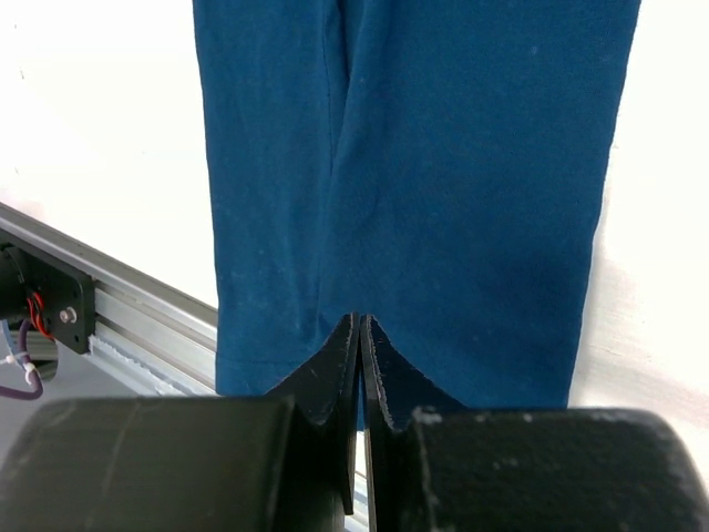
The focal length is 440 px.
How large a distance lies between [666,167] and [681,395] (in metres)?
0.087

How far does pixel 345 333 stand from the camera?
0.123 m

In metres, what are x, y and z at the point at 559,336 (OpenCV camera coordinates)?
(0.082, 0.026, 0.180)

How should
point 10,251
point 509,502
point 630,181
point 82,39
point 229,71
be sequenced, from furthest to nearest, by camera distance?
point 10,251
point 82,39
point 229,71
point 630,181
point 509,502

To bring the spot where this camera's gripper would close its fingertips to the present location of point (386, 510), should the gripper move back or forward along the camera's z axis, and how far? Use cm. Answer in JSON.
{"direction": "back", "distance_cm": 9.1}

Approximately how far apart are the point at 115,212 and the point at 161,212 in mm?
51

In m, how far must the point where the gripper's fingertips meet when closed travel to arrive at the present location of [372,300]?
0.069

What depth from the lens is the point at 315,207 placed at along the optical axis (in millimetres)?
225

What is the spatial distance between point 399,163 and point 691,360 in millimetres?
140

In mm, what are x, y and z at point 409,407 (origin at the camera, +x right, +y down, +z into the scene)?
(4, 11, 34)

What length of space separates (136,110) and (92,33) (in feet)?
0.202

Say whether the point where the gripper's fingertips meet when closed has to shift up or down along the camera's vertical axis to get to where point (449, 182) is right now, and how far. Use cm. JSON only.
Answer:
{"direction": "up", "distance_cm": 5.7}

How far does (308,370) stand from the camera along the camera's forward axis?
94 millimetres

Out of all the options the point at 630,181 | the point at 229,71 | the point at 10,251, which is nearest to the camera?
the point at 630,181

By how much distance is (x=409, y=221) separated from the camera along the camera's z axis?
0.201m

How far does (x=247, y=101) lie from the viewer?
23.1 cm

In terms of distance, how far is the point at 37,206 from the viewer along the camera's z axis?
1.193 feet

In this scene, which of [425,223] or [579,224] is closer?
[579,224]

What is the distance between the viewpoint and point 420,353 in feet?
0.700

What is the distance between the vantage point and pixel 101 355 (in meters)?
0.357

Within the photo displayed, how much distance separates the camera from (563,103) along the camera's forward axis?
161 millimetres

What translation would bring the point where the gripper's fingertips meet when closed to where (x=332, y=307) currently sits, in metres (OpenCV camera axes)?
(-0.015, 0.000, 0.079)

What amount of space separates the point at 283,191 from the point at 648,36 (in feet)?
0.554

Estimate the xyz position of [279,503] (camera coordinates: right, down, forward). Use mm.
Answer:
(-6, 17, 32)

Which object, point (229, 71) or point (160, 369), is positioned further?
point (160, 369)

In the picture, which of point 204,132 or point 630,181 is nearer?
point 630,181

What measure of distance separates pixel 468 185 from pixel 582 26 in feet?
0.225
